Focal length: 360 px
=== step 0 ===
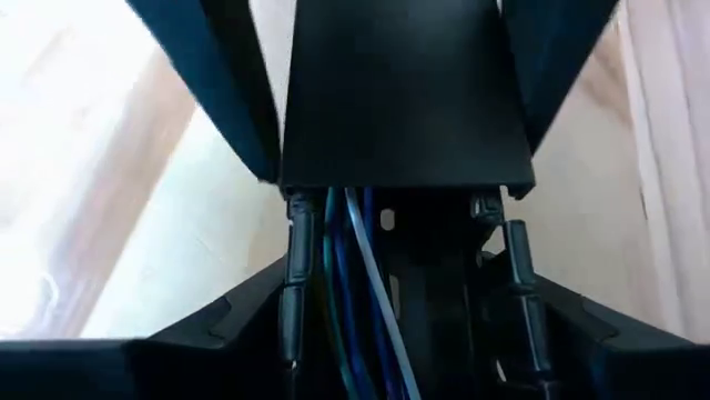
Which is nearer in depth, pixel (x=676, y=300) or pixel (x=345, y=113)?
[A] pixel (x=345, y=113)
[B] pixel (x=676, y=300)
A
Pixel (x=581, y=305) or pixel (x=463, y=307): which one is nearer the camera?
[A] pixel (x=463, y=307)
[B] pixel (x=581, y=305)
B
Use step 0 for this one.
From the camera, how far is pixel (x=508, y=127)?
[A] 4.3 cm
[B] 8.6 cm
B
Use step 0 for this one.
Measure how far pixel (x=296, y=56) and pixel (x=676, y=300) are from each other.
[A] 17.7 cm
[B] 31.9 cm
A
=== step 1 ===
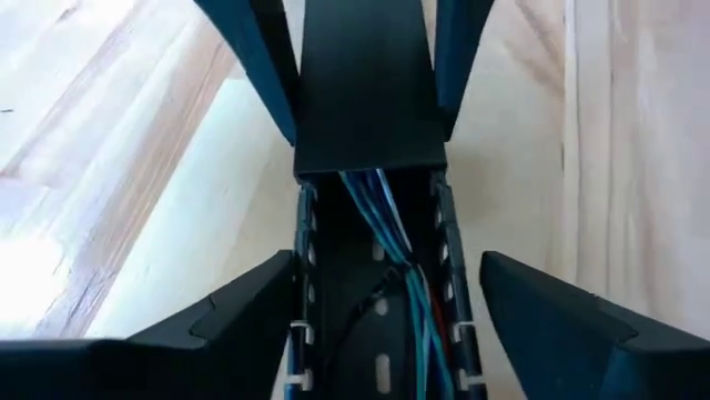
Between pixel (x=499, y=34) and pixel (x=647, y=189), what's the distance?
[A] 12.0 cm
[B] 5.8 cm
A
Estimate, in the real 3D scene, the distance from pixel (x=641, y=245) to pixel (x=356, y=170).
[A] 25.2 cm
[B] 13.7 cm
B
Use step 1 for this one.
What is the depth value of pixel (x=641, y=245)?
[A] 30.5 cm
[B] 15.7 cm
B
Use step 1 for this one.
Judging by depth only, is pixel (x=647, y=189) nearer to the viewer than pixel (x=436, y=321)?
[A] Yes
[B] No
B
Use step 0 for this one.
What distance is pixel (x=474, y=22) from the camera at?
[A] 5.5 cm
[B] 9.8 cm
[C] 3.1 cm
B
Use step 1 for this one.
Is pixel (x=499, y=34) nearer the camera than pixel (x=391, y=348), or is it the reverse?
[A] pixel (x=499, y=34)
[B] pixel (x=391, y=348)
B
